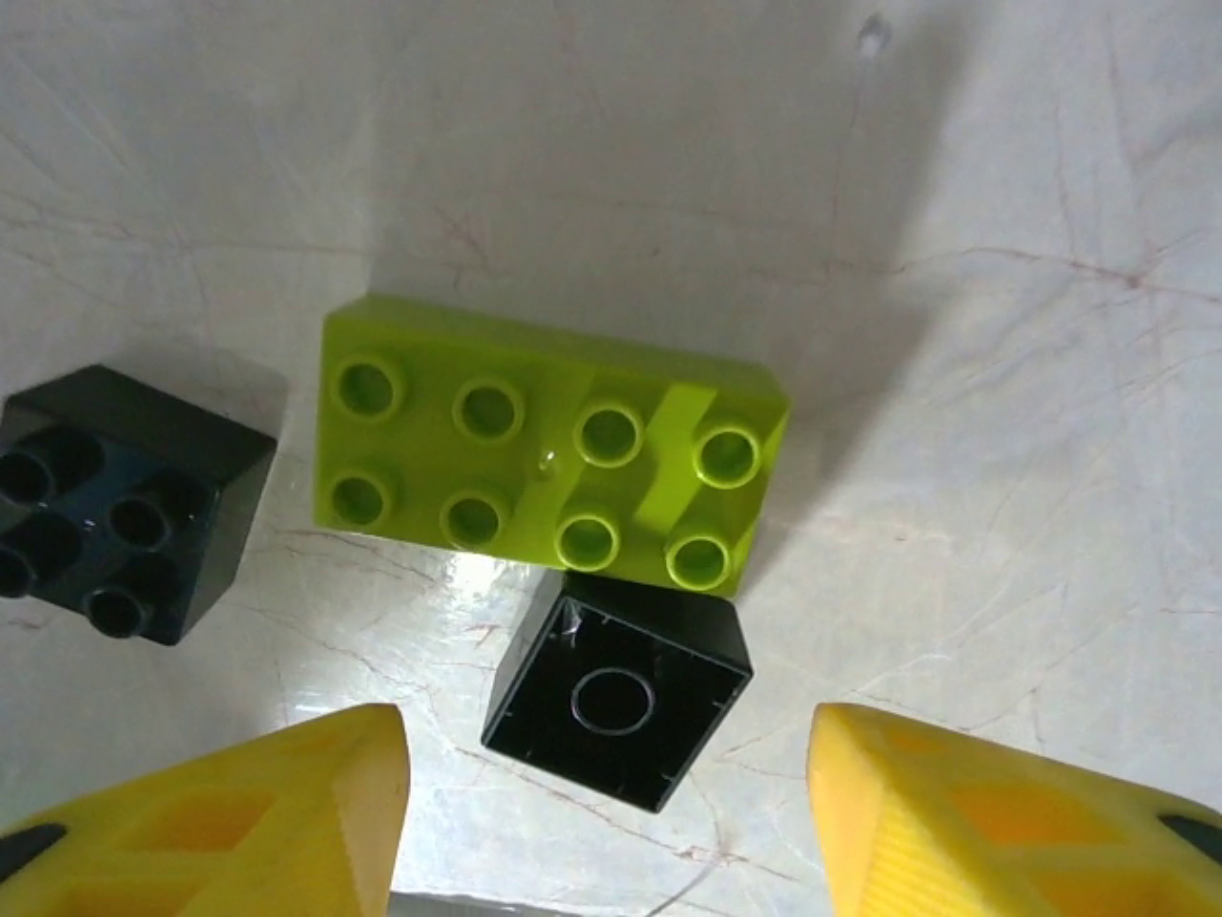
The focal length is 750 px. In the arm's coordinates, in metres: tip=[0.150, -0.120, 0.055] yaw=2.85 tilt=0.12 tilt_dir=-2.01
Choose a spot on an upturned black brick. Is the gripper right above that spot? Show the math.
Upturned black brick: at (615, 694)
Where the gripper would land: (602, 657)
Gap right in the picture ~ 0.002 m
Gap up in the picture ~ -0.008 m
Picture right, in the arm's axes = (cos(yaw), sin(yaw)) = (cos(2.85), sin(2.85)) = (-0.958, 0.287)
Picture up, in the arm's axes = (-sin(yaw), cos(yaw)) = (-0.287, -0.958)
Move = gap right * picture right + gap up * picture up = 0.002 * (-0.958, 0.287) + (-0.008) * (-0.287, -0.958) = (0.000, 0.008) m
Goal = tip + move = (0.150, -0.120) + (0.000, 0.008) = (0.150, -0.112) m
Length of the move = sqrt(0.000**2 + 0.008**2) = 0.008 m
Lined up (within 0.02 m)? 0.008 < 0.02, so yes
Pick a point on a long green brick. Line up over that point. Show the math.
Long green brick: at (545, 461)
Where the gripper would land: (602, 657)
Gap right in the picture ~ -0.008 m
Gap up in the picture ~ 0.029 m
Picture right, in the arm's axes = (cos(yaw), sin(yaw)) = (cos(2.85), sin(2.85)) = (-0.958, 0.287)
Picture up, in the arm's axes = (-sin(yaw), cos(yaw)) = (-0.287, -0.958)
Move = gap right * picture right + gap up * picture up = -0.008 * (-0.958, 0.287) + 0.029 * (-0.287, -0.958) = (-0.001, -0.030) m
Goal = tip + move = (0.150, -0.120) + (-0.001, -0.030) = (0.149, -0.150) m
Length of the move = sqrt((-0.001)**2 + (-0.030)**2) = 0.030 m
Lined up already (within 0.02 m)? 0.030 >= 0.02, so no
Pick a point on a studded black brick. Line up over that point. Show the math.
Studded black brick: at (121, 501)
Where the gripper would land: (602, 657)
Gap right in the picture ~ -0.066 m
Gap up in the picture ~ 0.025 m
Picture right, in the arm's axes = (cos(yaw), sin(yaw)) = (cos(2.85), sin(2.85)) = (-0.958, 0.287)
Picture up, in the arm's axes = (-sin(yaw), cos(yaw)) = (-0.287, -0.958)
Move = gap right * picture right + gap up * picture up = -0.066 * (-0.958, 0.287) + 0.025 * (-0.287, -0.958) = (0.056, -0.043) m
Goal = tip + move = (0.150, -0.120) + (0.056, -0.043) = (0.206, -0.163) m
Length of the move = sqrt(0.056**2 + (-0.043)**2) = 0.071 m
Lined up already (within 0.02 m)? 0.071 >= 0.02, so no
